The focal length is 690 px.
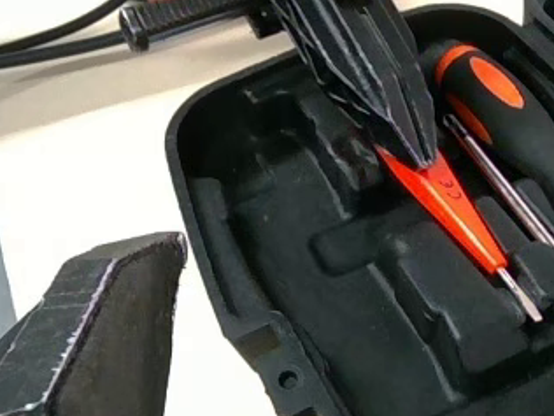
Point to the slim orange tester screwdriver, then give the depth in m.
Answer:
(465, 215), 0.208 m

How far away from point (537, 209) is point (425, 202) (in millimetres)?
35

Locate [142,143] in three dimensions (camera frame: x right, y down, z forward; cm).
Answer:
(-5.2, -2.6, 28.4)

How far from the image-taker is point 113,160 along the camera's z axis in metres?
0.28

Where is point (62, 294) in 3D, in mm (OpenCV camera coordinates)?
(-22, 9, 74)

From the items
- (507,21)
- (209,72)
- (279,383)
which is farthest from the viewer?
(209,72)

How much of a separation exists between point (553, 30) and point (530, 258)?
10.1cm

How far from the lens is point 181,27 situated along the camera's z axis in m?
0.30

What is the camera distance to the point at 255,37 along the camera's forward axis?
0.31 m

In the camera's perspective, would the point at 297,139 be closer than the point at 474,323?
No

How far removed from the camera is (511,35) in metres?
0.25

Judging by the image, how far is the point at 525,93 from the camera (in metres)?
0.23

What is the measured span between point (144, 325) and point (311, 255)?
0.15m

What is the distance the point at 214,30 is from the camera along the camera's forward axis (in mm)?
323

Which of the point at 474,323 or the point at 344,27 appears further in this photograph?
the point at 344,27

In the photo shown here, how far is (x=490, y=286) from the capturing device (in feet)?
0.63

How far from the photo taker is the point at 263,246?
9.19 inches

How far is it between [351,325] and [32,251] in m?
0.12
